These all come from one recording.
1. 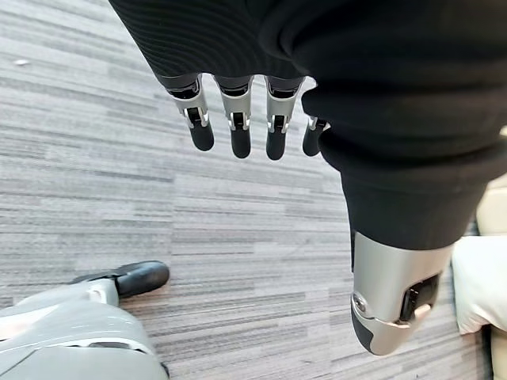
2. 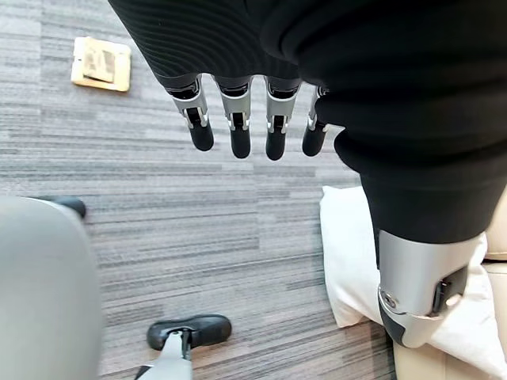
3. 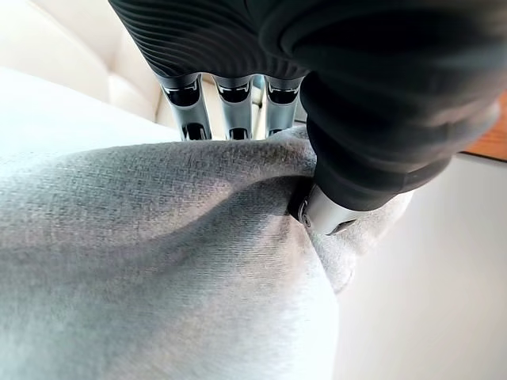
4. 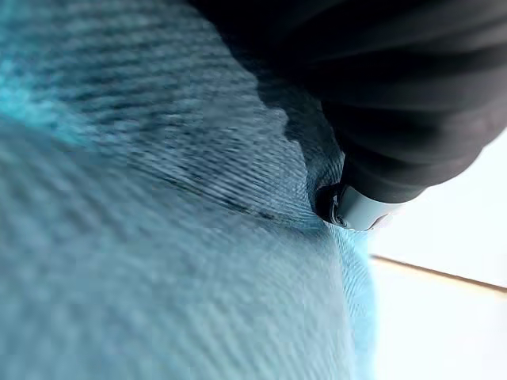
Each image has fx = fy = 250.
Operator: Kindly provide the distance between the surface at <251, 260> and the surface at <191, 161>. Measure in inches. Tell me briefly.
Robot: 1.3 inches
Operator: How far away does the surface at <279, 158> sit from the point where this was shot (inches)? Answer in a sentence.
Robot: That's 2.9 inches.
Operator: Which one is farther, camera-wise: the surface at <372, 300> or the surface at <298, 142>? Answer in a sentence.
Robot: That's the surface at <372, 300>.
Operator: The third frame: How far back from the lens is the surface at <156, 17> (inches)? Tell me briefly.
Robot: About 2.7 inches.
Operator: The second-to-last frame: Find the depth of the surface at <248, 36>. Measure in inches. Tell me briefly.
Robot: Looks like 2.8 inches.
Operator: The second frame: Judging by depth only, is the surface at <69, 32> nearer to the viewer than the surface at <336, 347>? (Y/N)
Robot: Y.
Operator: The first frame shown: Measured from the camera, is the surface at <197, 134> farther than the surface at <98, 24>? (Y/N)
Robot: N.
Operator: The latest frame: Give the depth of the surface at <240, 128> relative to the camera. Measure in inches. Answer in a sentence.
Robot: Its depth is about 2.5 inches.
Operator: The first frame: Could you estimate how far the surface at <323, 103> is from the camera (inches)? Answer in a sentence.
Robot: Its depth is about 2.4 inches.
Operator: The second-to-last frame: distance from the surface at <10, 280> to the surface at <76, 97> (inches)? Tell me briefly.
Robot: Roughly 4.1 inches in a straight line.
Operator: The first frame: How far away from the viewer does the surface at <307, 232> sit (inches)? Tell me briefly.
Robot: Somewhere near 29.5 inches.
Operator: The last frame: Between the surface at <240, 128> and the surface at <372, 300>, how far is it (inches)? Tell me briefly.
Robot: Close to 5.1 inches.
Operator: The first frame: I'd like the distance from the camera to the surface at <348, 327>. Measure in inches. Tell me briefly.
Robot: Approximately 30.6 inches.
